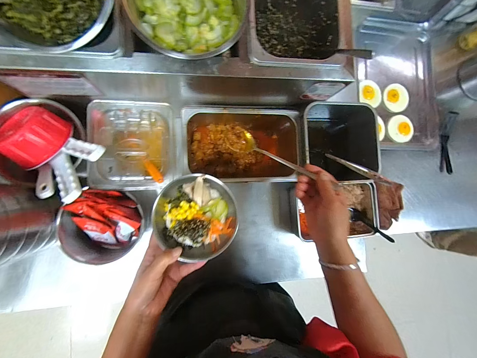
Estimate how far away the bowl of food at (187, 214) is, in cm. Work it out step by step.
Edge pixels: (194, 173), (194, 262)
Real size ≈ 15.1 cm
Size in the image = 262 - 173 = 89 px
Focal length ≈ 220 px
Distance = focal length · real size / size in the image = 220 · 15.1 / 89 = 37.3 cm
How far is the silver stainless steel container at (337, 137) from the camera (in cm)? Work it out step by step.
Edge pixels: (340, 102), (340, 181)
Real size ≈ 19.2 cm
Size in the image = 181 - 102 = 79 px
Distance = focal length · real size / size in the image = 220 · 19.2 / 79 = 53.5 cm
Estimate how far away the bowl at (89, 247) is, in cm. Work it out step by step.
Edge pixels: (59, 241), (145, 220)
Real size ≈ 18.7 cm
Size in the image = √((145 - 59)² + (241 - 220)²) = 89 px
Distance = focal length · real size / size in the image = 220 · 18.7 / 89 = 46.2 cm
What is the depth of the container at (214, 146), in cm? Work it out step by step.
Edge pixels: (186, 144), (297, 144)
Real size ≈ 26.3 cm
Size in the image = 297 - 186 = 111 px
Distance = focal length · real size / size in the image = 220 · 26.3 / 111 = 52.1 cm
